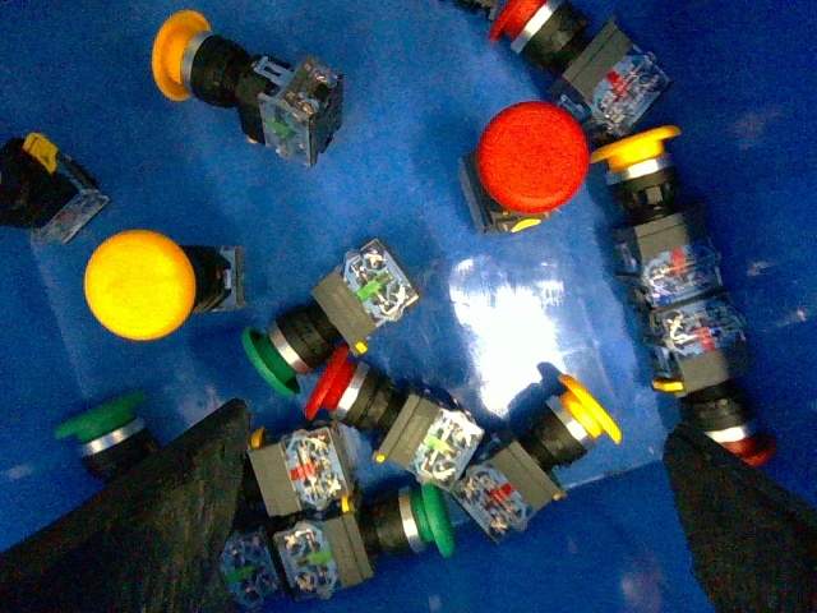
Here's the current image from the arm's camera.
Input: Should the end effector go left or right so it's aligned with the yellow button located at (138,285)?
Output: left
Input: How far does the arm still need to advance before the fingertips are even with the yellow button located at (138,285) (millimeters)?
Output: around 78 mm
